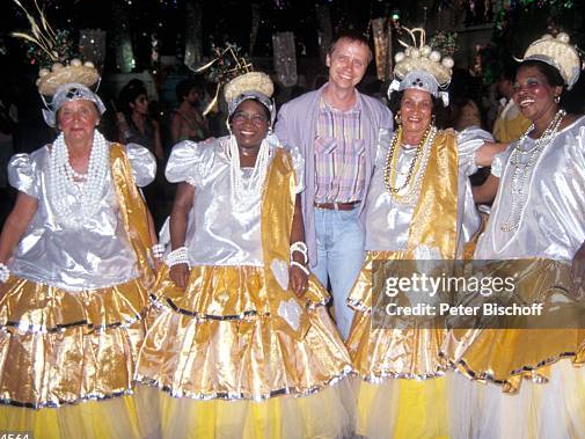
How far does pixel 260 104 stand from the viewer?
12.2 ft

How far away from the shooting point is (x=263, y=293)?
11.7 feet

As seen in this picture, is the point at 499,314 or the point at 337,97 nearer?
the point at 499,314

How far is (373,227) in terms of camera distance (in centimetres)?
385

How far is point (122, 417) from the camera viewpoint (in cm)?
353

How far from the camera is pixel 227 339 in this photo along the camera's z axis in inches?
137

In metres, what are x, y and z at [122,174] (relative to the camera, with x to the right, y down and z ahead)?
(-0.98, -0.26, 3.76)

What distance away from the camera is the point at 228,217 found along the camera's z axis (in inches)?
144

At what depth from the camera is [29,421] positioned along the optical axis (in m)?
3.38

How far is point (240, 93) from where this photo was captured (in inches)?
147

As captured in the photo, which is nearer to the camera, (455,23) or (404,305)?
(404,305)

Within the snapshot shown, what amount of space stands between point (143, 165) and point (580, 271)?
244cm

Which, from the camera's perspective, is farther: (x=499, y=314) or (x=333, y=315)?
(x=333, y=315)

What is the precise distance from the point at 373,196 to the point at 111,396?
6.02ft

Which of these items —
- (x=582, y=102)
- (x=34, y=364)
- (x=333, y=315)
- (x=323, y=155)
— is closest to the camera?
(x=34, y=364)

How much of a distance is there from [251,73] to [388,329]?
1.66m

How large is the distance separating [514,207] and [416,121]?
77cm

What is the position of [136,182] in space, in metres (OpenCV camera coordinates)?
(-0.91, -0.22, 3.82)

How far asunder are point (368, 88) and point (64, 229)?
19.3ft

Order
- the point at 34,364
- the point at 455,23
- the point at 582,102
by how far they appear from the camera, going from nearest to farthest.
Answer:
the point at 34,364
the point at 582,102
the point at 455,23

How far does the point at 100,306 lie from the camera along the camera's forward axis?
11.7 ft

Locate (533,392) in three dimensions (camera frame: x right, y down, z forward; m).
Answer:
(1.18, 0.84, 3.16)

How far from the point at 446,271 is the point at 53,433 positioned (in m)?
2.28
